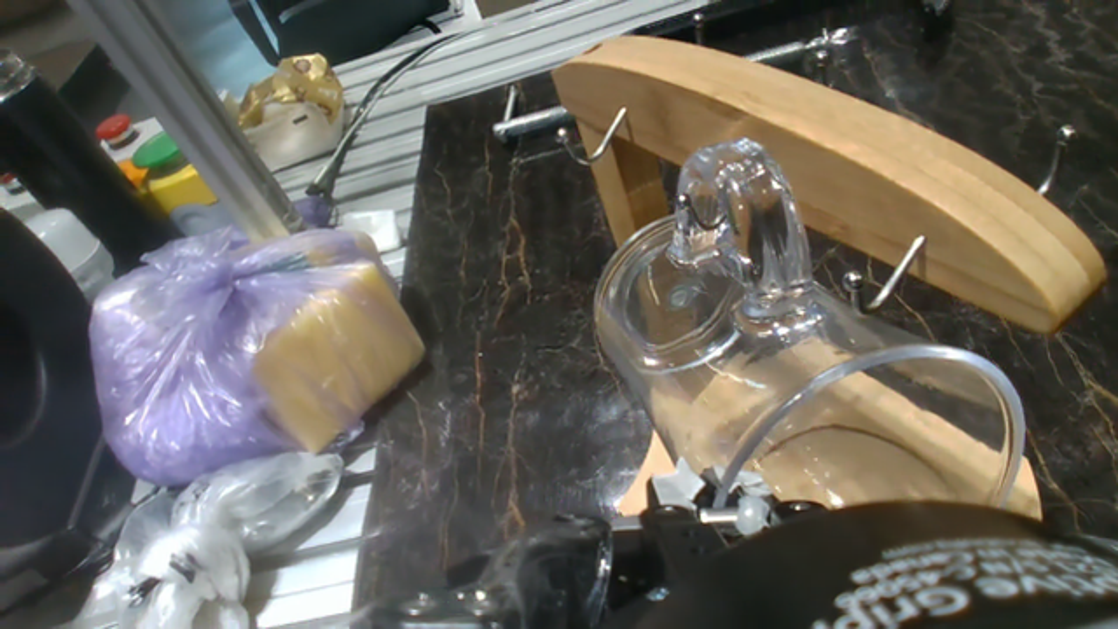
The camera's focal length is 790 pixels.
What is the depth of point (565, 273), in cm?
55.0
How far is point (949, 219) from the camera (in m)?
0.187
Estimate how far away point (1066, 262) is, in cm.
18.0
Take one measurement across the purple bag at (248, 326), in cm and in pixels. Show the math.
True size: about 14.4 cm
Opposite edges: (225, 229), (278, 452)
Apparent size = sqrt((278 - 225)^2 + (452 - 229)^2) = 229 px
